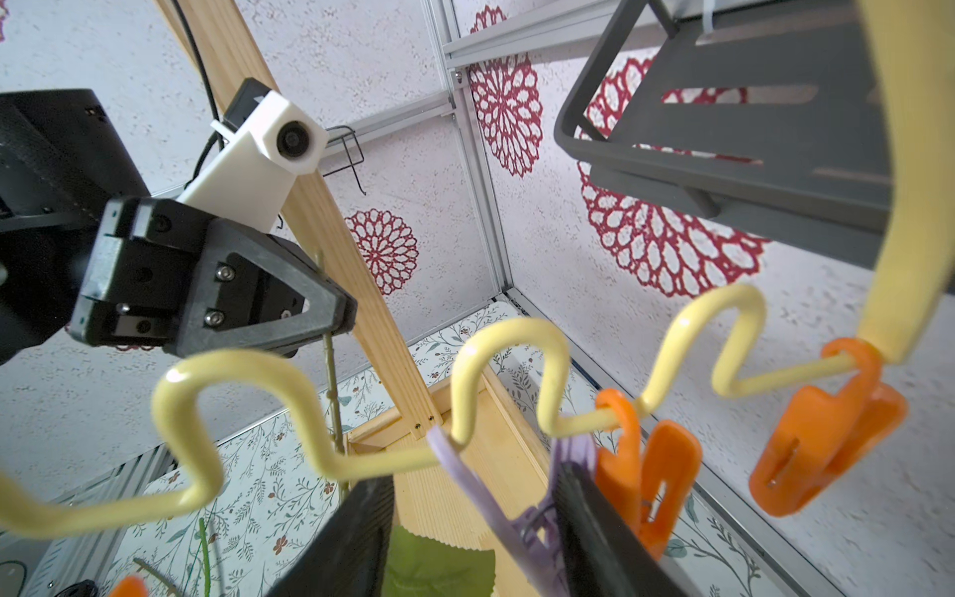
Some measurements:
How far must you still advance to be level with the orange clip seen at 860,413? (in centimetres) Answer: 1.6
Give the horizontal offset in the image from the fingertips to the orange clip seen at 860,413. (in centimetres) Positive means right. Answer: 12.1
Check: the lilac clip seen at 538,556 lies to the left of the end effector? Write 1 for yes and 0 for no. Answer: 0
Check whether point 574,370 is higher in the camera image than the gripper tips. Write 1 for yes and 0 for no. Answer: 1
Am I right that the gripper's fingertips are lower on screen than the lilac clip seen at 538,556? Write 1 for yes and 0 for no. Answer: 0
